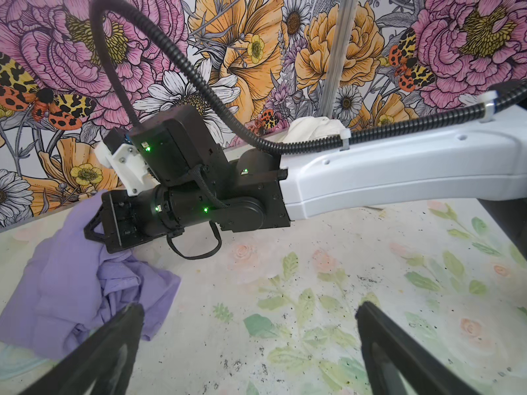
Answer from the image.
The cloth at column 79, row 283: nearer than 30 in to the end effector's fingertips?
yes
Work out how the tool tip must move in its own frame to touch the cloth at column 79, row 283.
9.1 in left, then 6.1 in down, then 6.3 in forward
